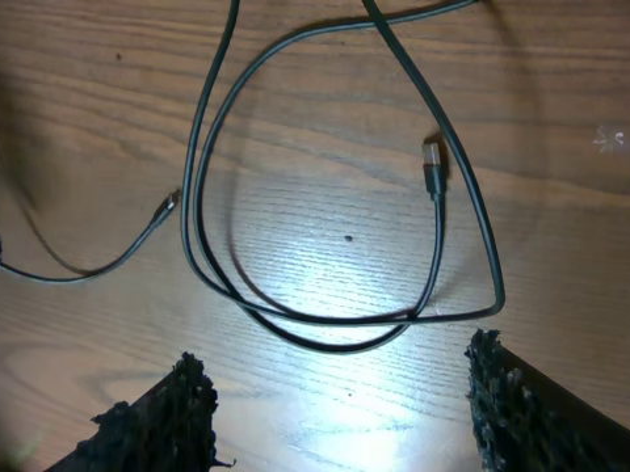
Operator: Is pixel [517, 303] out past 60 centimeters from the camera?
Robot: Nope
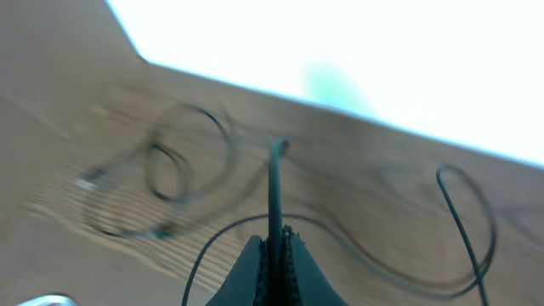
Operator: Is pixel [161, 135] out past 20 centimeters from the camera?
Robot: Yep
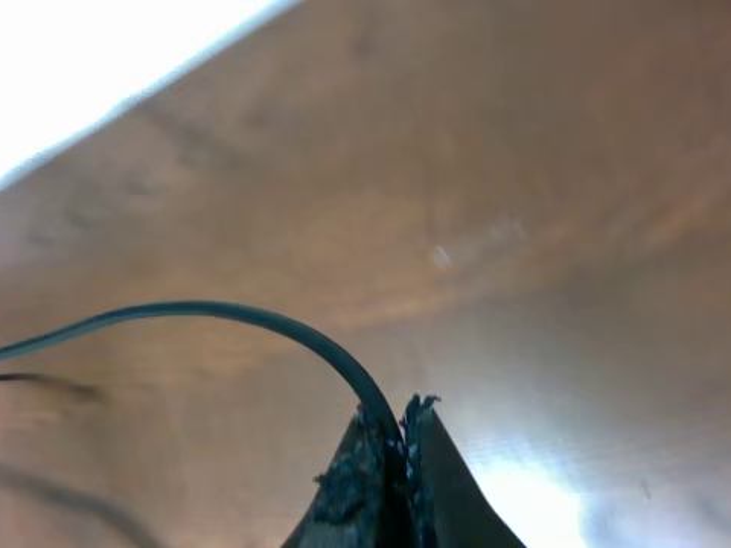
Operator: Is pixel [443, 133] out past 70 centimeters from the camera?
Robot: Nope
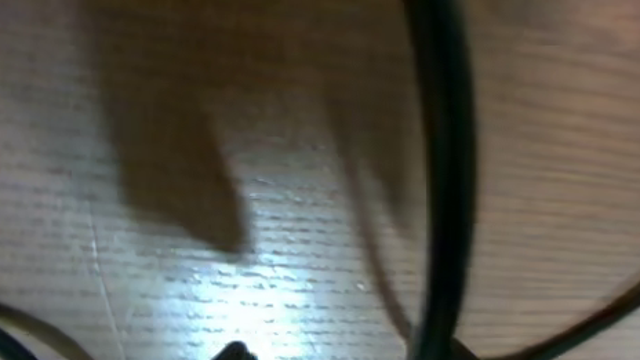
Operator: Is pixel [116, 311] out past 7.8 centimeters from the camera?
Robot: Yep
